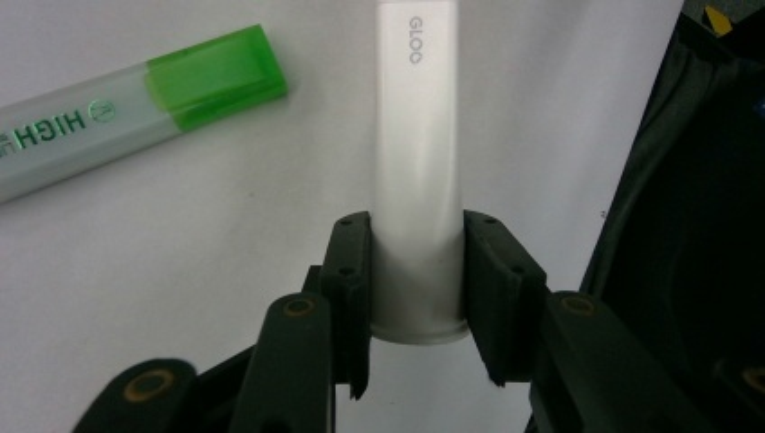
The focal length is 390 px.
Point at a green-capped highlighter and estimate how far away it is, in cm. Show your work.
Position in the image: (136, 101)
Edges: (116, 72), (145, 146)
Apparent size = sqrt((145 - 116)**2 + (146 - 72)**2) = 79 px
Real size ~ 2.4 cm
Depth = focal length * real size / apparent size = 390 * 2.4 / 79 = 11.8 cm
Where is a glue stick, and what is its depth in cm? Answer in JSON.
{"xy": [415, 172], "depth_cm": 7.6}
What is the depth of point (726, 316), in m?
0.23
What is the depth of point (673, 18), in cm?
18.1
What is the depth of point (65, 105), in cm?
11.9
